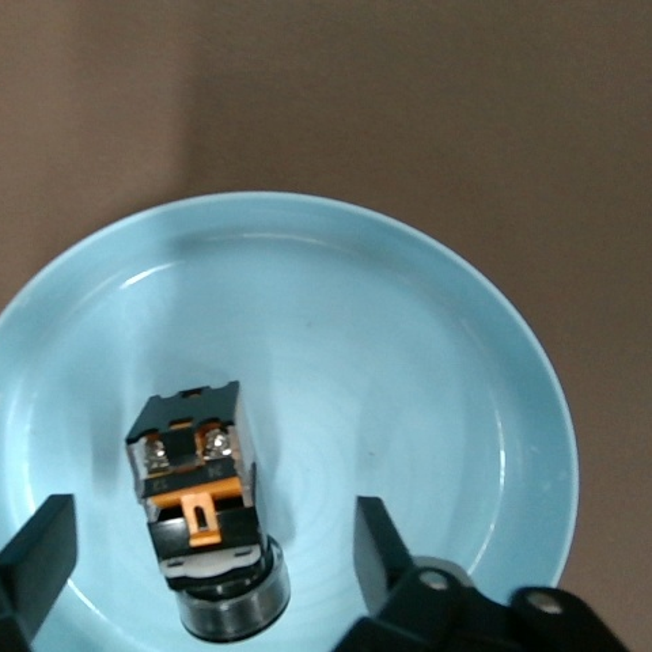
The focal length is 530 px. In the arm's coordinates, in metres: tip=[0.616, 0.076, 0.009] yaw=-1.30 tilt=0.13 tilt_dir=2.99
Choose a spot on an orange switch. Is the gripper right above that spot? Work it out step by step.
Orange switch: pixel (203, 501)
Spot straight below the gripper: (215, 530)
Error right in the picture ≈ 0.000 m
Error up in the picture ≈ 0.024 m
Picture right, in the arm's axes = (cos(yaw), sin(yaw)) = (cos(-1.30), sin(-1.30)) = (0.267, -0.964)
Picture up, in the arm's axes = (-sin(yaw), cos(yaw)) = (0.964, 0.267)
Move = error right * picture right + error up * picture up = 0.000 * (0.267, -0.964) + 0.024 * (0.964, 0.267) = (0.023, 0.006) m
Goal = tip + move = (0.616, 0.076) + (0.023, 0.006) = (0.639, 0.082) m
Distance to move = sqrt(0.023^2 + 0.006^2) = 0.024 m
Lined up (within 0.02 m)? 0.024 >= 0.02, so no
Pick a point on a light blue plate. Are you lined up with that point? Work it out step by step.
Light blue plate: pixel (409, 353)
Spot straight below the gripper: (215, 530)
Error right in the picture ≈ 0.059 m
Error up in the picture ≈ 0.054 m
Picture right, in the arm's axes = (cos(yaw), sin(yaw)) = (cos(-1.30), sin(-1.30)) = (0.267, -0.964)
Picture up, in the arm's axes = (-sin(yaw), cos(yaw)) = (0.964, 0.267)
Move = error right * picture right + error up * picture up = 0.059 * (0.267, -0.964) + 0.054 * (0.964, 0.267) = (0.068, -0.042) m
Goal = tip + move = (0.616, 0.076) + (0.068, -0.042) = (0.684, 0.034) m
Distance to move = sqrt(0.068^2 + (-0.042)^2) = 0.080 m
Lined up (within 0.02 m)? 0.080 >= 0.02, so no
